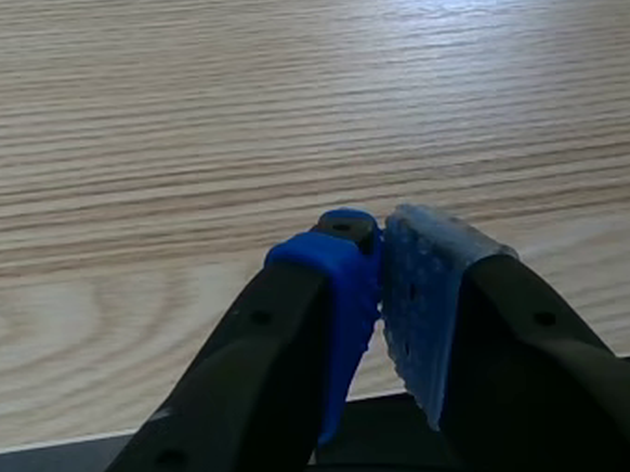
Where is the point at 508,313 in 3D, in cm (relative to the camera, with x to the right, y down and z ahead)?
(2.5, 1.0, 9.5)

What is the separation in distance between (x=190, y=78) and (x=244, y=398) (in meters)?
0.111

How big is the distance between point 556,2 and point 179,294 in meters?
0.119

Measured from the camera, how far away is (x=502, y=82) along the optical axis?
7.08 inches

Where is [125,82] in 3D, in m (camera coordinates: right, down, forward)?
(-0.044, -0.036, 0.170)

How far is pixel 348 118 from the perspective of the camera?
175 millimetres

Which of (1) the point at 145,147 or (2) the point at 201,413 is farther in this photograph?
(1) the point at 145,147

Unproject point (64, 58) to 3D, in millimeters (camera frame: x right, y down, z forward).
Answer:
(-59, -41, 169)

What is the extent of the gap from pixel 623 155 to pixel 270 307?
4.79 inches

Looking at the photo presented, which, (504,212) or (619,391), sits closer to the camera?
(619,391)

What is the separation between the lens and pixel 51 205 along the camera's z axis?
0.165 metres

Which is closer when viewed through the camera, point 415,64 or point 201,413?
point 201,413

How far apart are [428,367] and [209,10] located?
0.340 ft

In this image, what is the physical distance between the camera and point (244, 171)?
17.1 cm

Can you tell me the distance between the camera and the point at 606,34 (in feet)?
0.605

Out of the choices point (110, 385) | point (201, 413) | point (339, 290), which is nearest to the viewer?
point (201, 413)

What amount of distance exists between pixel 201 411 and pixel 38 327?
0.324ft

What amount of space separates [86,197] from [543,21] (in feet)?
0.395

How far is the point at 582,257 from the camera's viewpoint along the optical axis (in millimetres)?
177

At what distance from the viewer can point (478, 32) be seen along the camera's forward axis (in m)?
0.181

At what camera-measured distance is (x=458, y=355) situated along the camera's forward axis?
108 mm

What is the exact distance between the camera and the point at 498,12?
18.2 cm

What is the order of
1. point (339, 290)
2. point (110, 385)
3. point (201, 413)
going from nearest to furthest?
point (201, 413)
point (339, 290)
point (110, 385)
